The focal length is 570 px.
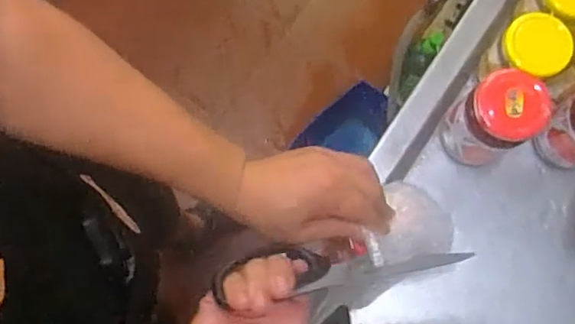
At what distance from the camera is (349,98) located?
121.0 cm

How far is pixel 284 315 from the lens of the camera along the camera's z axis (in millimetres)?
454

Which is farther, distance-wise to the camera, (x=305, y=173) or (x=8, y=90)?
(x=305, y=173)

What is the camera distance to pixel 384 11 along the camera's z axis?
1.543m

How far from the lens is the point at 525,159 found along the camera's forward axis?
2.034 ft

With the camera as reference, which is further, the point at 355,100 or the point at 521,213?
the point at 355,100

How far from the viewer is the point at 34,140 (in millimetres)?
380

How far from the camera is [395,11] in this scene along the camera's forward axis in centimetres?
153.6

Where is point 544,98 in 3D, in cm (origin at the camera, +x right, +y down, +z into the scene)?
(22.7, -5.6, 50.0)

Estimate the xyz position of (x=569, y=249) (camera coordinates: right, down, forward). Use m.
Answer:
(0.296, 0.092, 0.595)

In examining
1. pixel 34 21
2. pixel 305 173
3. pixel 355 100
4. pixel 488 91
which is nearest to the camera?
pixel 34 21

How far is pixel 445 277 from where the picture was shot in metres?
0.603

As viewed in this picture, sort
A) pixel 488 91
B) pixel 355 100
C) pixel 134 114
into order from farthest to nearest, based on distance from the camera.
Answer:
pixel 355 100 → pixel 488 91 → pixel 134 114

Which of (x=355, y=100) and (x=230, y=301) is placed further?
(x=355, y=100)

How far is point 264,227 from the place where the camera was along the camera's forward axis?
0.460m

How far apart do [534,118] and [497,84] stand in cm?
4.4

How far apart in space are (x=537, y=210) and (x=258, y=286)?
0.339 meters

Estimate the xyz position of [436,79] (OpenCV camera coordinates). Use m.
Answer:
(0.163, -0.091, 0.621)

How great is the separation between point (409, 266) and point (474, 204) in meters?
0.153

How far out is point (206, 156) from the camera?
1.440 ft

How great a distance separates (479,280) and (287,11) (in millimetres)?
1105

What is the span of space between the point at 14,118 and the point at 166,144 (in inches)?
4.11

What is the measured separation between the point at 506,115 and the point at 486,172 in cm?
12.8
